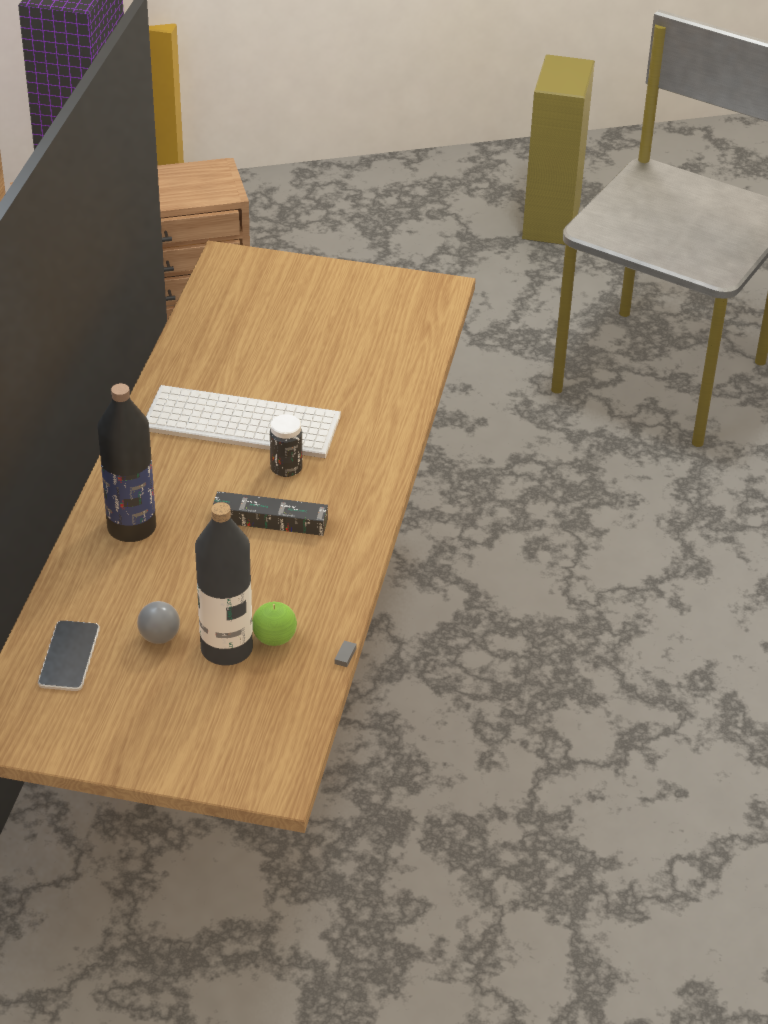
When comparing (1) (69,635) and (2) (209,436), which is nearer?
(1) (69,635)

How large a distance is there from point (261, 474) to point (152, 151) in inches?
33.15

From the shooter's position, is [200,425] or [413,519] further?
[413,519]

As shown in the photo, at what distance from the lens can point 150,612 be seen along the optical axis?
3305mm

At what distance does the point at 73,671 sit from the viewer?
10.771ft

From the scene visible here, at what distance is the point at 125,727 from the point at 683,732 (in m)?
1.344

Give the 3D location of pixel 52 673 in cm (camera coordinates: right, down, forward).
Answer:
(-54.7, 26.7, 327.8)

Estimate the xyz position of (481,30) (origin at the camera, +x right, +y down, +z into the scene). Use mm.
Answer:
(271, -1338, 5522)

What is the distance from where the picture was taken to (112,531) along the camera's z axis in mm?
3533

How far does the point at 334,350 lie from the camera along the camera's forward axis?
3967 millimetres

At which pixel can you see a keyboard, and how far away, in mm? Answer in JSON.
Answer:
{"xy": [236, 419], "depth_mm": 3771}

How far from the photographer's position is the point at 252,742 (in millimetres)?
3186

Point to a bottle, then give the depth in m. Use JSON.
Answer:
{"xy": [224, 589], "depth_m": 3.195}

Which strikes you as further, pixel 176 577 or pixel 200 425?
pixel 200 425

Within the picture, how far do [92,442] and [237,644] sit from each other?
885mm

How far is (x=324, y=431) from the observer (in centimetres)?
375.0

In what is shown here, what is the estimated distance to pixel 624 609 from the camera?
4.328 metres

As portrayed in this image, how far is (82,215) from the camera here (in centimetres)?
372.7

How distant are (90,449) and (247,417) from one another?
0.411 m
